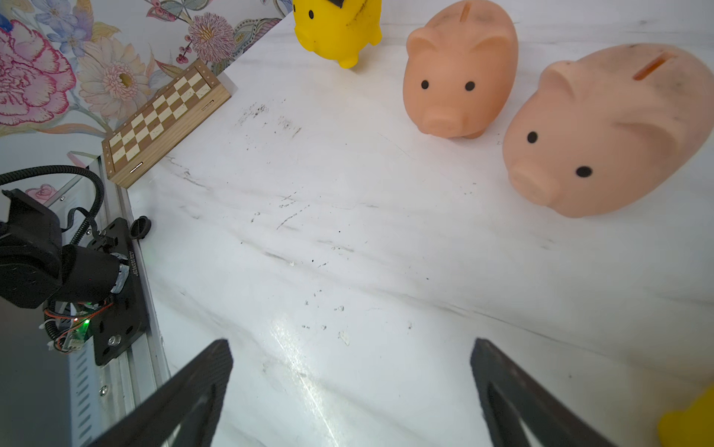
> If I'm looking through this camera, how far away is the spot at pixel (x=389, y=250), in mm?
254 millimetres
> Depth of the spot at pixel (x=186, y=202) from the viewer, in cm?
37 centimetres
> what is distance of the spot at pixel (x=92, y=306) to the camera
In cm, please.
32 centimetres
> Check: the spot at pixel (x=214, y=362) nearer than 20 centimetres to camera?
Yep
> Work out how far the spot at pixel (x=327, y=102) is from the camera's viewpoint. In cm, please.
37 centimetres
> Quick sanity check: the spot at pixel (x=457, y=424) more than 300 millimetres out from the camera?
Nope
